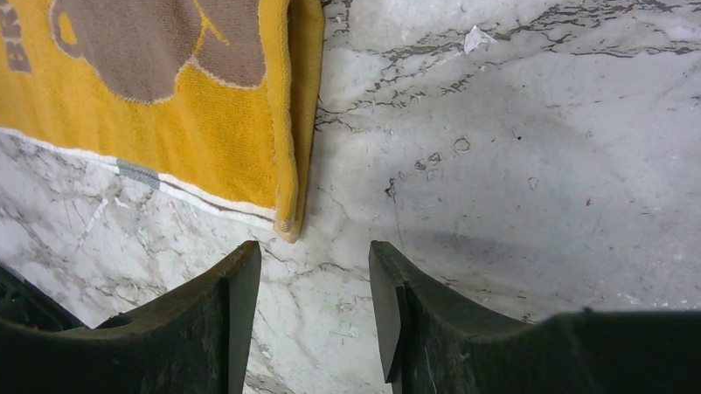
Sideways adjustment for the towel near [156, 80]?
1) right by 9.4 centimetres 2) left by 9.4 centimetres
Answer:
2
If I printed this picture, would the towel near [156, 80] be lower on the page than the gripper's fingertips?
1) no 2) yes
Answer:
1
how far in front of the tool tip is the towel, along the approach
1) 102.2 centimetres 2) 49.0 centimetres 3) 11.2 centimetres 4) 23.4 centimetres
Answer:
3
